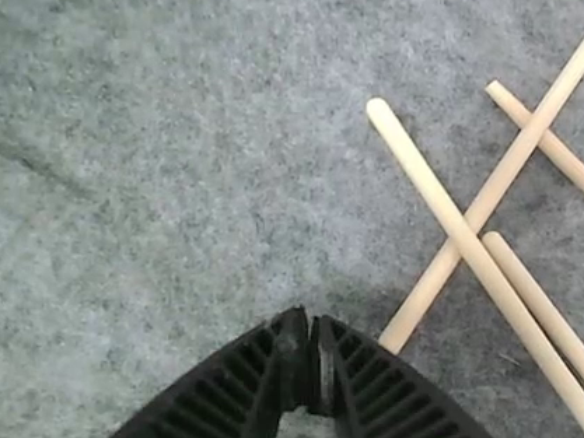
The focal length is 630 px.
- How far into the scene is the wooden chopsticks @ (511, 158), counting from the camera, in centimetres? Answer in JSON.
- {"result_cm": 16.9}
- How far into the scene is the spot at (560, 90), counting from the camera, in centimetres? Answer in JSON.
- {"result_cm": 17.7}
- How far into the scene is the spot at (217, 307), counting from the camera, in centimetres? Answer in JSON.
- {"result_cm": 15.2}
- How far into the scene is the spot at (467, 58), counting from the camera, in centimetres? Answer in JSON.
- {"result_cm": 17.9}
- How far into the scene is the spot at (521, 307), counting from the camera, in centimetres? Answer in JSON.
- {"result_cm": 15.8}
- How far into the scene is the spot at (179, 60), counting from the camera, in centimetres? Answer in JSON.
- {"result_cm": 16.6}
